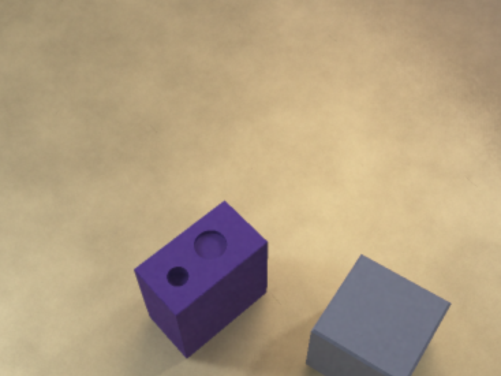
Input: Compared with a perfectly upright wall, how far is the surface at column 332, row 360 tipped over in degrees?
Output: Roughly 0 degrees.
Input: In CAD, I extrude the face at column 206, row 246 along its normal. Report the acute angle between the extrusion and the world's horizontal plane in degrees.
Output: Roughly 90 degrees.
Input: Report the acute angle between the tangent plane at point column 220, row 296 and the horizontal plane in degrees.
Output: Roughly 90 degrees.
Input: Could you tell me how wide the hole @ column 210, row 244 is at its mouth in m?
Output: Roughly 0.017 m.
